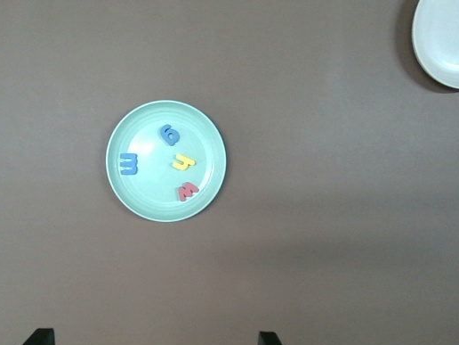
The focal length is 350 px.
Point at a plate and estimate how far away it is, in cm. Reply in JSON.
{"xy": [165, 162], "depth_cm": 58.9}
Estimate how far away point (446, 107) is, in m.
0.583
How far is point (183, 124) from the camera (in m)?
0.577
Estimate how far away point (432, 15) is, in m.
0.545
